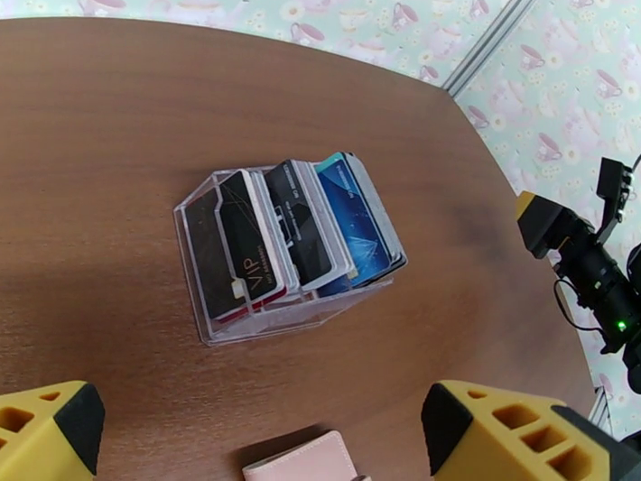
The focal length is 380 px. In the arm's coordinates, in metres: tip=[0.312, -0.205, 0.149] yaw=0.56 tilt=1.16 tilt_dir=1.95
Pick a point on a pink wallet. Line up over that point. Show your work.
Pink wallet: at (321, 458)
Where the gripper would land: (180, 430)
Offset right in the picture ~ 0.087 m
Offset up in the picture ~ -0.017 m
Picture right, in the arm's axes = (cos(yaw), sin(yaw)) = (cos(0.56), sin(0.56)) = (0.847, 0.531)
Picture up, in the arm's axes = (-sin(yaw), cos(yaw)) = (-0.531, 0.847)
Move = offset right * picture right + offset up * picture up = 0.087 * (0.847, 0.531) + (-0.017) * (-0.531, 0.847) = (0.083, 0.032) m
Goal = tip + move = (0.312, -0.205) + (0.083, 0.032) = (0.395, -0.173) m
Distance to move = sqrt(0.083**2 + 0.032**2) = 0.089 m
Lined up already (within 0.02 m)? 0.089 >= 0.02, so no
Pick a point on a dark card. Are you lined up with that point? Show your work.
Dark card: at (303, 239)
Where the gripper would land: (180, 430)
Offset right in the picture ~ 0.055 m
Offset up in the picture ~ 0.114 m
Picture right, in the arm's axes = (cos(yaw), sin(yaw)) = (cos(0.56), sin(0.56)) = (0.847, 0.531)
Picture up, in the arm's axes = (-sin(yaw), cos(yaw)) = (-0.531, 0.847)
Move = offset right * picture right + offset up * picture up = 0.055 * (0.847, 0.531) + 0.114 * (-0.531, 0.847) = (-0.014, 0.126) m
Goal = tip + move = (0.312, -0.205) + (-0.014, 0.126) = (0.298, -0.079) m
Distance to move = sqrt((-0.014)**2 + 0.126**2) = 0.127 m
Lined up (within 0.02 m)? 0.127 >= 0.02, so no
